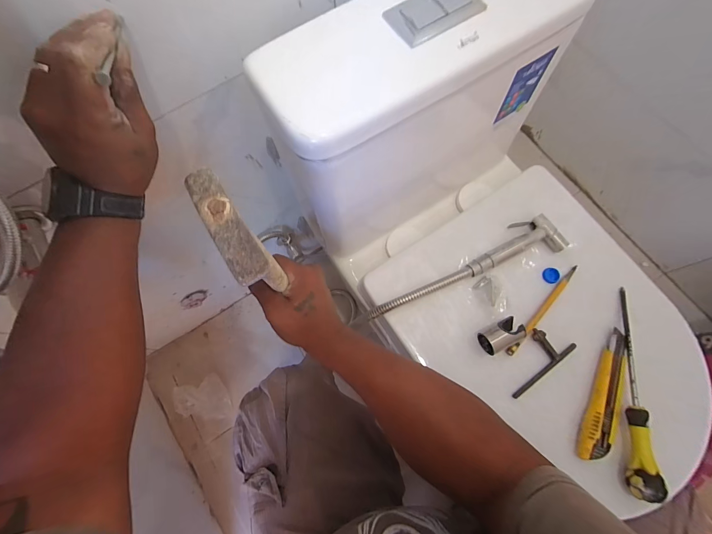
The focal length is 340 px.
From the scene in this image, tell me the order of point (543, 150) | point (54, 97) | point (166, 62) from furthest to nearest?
point (543, 150), point (166, 62), point (54, 97)

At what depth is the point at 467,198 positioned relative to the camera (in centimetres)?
53.5

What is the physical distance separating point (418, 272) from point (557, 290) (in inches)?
7.55

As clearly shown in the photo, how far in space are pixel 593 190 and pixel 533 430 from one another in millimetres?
819

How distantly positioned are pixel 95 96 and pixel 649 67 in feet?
3.034

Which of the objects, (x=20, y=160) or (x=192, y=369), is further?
(x=192, y=369)

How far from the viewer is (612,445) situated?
400 millimetres

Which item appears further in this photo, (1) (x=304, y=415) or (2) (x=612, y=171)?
(2) (x=612, y=171)

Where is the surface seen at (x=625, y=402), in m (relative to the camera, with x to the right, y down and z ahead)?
(0.328, 0.166, 0.414)

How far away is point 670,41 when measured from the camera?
2.099 ft

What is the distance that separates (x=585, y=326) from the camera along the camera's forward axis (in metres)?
0.456

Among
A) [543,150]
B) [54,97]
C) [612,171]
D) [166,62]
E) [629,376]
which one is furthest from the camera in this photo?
[543,150]

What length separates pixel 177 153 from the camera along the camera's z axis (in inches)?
16.47

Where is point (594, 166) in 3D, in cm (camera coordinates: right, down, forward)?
(64.0, -27.1, 91.3)

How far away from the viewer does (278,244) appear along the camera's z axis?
2.459ft

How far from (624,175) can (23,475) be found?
112.8 cm

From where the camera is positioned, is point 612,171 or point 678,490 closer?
point 678,490

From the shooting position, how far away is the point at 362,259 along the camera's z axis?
0.518 metres

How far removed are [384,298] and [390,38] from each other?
293 millimetres

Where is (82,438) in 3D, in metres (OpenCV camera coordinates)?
(-0.197, 0.123, 0.245)

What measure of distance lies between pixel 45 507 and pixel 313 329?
0.744ft

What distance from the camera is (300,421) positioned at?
48.9cm

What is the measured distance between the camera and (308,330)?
0.360 m
